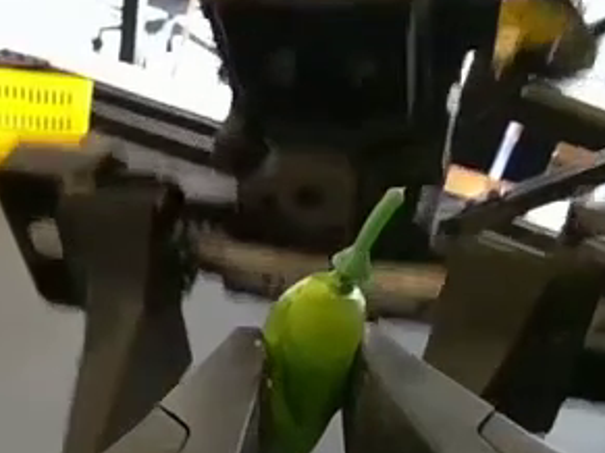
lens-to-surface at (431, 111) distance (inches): 6.6
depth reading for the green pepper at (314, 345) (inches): 3.7
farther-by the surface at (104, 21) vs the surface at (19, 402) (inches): 123.8
